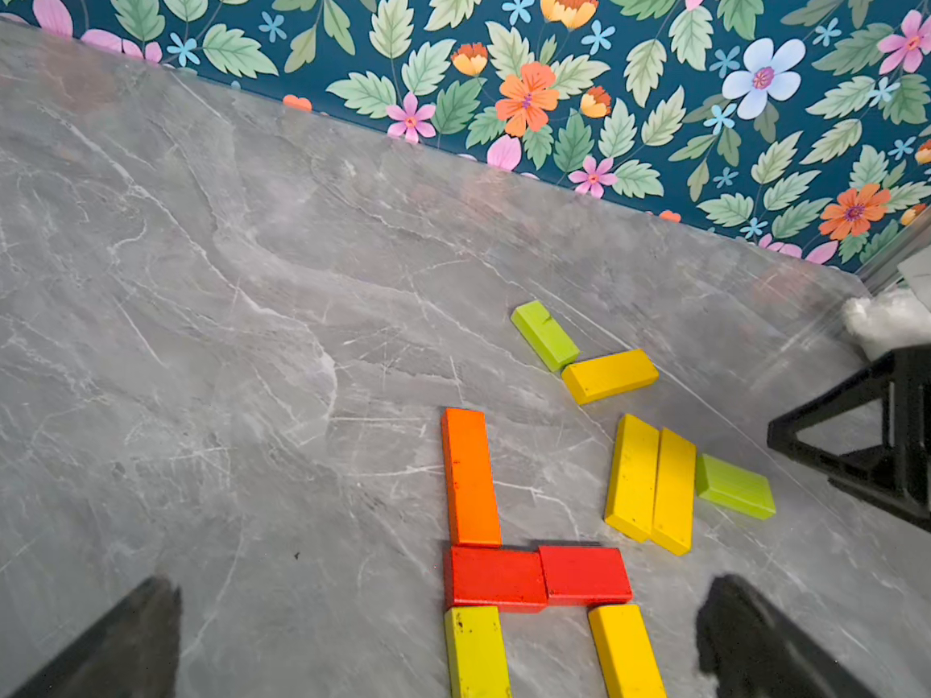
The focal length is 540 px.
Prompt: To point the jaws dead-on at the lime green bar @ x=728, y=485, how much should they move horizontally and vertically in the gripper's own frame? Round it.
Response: Right: 22cm, down: 23cm.

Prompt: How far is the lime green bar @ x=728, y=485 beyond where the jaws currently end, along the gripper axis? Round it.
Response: 26cm.

